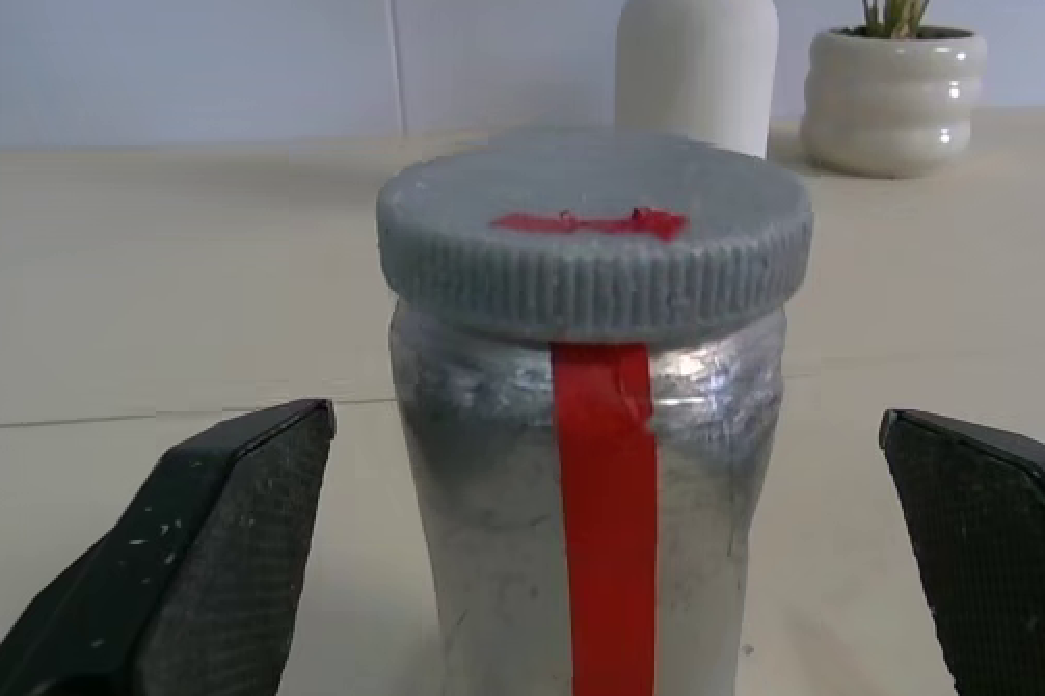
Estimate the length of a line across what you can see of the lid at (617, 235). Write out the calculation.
Actual size ~ 4.4 cm
Opposite edges: (379, 235), (811, 235)
Apparent size = 811 - 379 = 432 px
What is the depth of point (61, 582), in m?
0.063
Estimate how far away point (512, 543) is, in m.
0.086
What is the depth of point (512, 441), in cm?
7.9
